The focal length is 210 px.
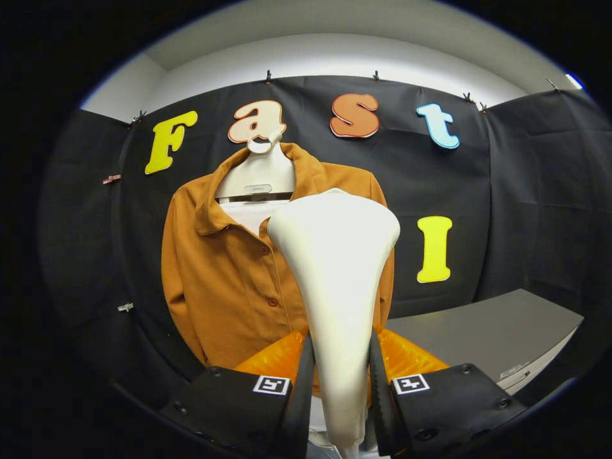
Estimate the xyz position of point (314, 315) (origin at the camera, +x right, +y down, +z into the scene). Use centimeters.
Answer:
(0.3, 5.8, 11.4)

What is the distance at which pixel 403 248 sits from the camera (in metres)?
0.77

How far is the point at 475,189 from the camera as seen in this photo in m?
0.73

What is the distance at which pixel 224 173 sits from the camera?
32.1 cm

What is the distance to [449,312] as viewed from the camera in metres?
0.38

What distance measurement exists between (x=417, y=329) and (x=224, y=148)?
90.6 centimetres

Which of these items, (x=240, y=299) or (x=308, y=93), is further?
(x=308, y=93)

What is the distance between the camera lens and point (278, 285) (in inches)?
12.48

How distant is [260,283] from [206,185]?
20.5 centimetres

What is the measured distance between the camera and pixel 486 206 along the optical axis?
73.1 cm

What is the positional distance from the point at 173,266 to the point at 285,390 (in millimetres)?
363

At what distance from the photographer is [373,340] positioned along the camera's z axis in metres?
0.10

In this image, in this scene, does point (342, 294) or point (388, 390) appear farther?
point (342, 294)

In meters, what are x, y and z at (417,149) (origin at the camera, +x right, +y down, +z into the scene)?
(0.454, -0.399, 0.730)

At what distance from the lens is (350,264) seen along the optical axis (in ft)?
0.39

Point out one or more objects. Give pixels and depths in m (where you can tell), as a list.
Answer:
- white plastic hanger (259, 175)
- rust-orange buttoned shirt (229, 280): 0.319 m
- grey tabletop (491, 331): 0.254 m

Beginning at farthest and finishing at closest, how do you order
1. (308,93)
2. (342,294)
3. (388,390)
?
(308,93) → (342,294) → (388,390)

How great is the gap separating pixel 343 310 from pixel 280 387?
2.52 inches
